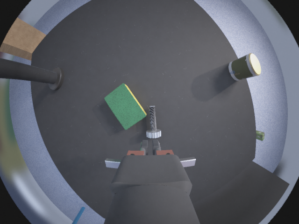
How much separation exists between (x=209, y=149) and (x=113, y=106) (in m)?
0.330

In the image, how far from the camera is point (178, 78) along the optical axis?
0.268m

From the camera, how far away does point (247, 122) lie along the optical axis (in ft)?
0.920

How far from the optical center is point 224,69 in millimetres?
265

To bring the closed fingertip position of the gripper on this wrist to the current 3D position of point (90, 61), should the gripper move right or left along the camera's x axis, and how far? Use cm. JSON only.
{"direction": "left", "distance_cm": 19.5}

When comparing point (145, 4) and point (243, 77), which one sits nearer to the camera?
point (243, 77)

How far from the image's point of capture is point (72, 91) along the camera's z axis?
0.268m

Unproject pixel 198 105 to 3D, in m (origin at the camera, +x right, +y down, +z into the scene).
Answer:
(0.144, -0.019, 0.274)

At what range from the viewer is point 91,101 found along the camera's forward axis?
27.2cm

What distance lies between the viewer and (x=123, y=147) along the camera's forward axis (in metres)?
0.283

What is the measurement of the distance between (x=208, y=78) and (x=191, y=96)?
0.090m

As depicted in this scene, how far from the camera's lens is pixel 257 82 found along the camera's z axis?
3.198 ft

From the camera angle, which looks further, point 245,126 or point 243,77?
point 245,126

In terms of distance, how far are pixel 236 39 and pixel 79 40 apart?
209.3 cm

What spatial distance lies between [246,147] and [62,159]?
82.7 cm

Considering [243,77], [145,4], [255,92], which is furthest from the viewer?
[255,92]

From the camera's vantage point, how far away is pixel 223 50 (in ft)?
0.847

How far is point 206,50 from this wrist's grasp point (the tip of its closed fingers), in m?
0.340

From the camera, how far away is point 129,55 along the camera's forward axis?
262 mm

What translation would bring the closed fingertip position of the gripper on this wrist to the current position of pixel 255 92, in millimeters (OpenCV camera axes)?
(1770, -380, 847)

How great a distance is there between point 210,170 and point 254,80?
181.0 centimetres

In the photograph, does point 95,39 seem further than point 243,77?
Yes

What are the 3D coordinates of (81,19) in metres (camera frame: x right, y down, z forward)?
(-0.302, -0.413, 0.241)

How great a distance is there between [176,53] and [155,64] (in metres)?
0.074

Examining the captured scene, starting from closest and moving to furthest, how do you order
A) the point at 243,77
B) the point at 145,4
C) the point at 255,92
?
the point at 243,77, the point at 145,4, the point at 255,92

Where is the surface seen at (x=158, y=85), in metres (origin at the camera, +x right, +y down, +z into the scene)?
(0.024, -0.072, 0.269)
